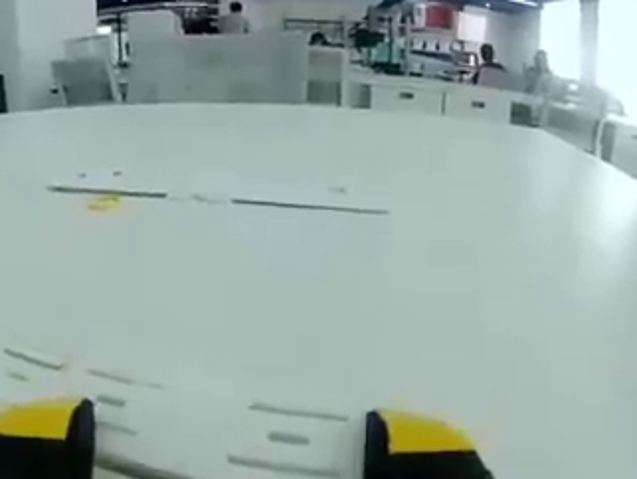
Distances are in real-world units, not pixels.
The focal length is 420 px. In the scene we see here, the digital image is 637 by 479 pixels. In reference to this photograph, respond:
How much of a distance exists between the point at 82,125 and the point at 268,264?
0.49m

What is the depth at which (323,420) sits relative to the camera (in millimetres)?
125

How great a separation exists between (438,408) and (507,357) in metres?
0.04

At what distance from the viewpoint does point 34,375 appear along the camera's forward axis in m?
0.12

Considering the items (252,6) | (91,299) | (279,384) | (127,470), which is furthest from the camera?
(252,6)

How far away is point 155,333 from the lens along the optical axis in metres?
0.15

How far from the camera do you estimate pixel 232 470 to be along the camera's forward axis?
0.342ft

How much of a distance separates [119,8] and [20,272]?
17.470 feet

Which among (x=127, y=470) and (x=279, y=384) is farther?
(x=279, y=384)

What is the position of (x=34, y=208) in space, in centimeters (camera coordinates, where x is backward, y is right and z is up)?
(-25.1, -20.4, 2.0)

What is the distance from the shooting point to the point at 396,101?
203.2 cm

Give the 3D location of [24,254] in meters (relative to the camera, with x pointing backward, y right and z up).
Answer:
(-0.194, -0.165, -0.011)

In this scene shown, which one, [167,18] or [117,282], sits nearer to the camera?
[117,282]

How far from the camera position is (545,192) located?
0.35 meters

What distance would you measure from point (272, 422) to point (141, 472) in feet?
0.14

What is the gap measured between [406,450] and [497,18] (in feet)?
20.04

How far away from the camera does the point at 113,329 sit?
5.96 inches

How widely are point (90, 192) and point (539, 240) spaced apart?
1.084 ft

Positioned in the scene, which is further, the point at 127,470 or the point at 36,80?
the point at 36,80

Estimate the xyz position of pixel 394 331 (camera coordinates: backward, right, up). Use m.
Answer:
(-0.168, 0.032, -0.038)

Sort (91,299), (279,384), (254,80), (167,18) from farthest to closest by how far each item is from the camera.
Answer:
(167,18), (254,80), (91,299), (279,384)

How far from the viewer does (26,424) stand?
75mm

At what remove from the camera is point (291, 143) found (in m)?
0.45
